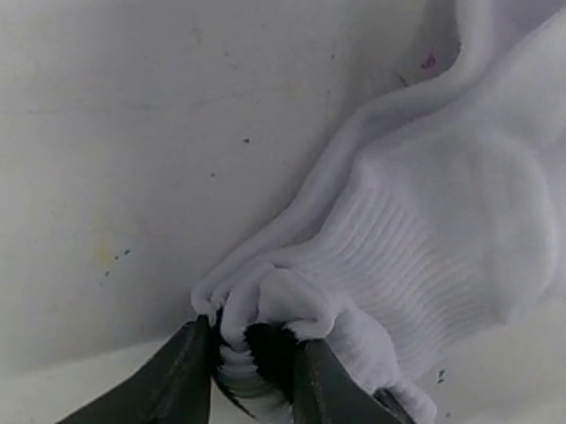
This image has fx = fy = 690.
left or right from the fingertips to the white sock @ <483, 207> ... right
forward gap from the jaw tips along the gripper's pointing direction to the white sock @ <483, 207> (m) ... 0.033
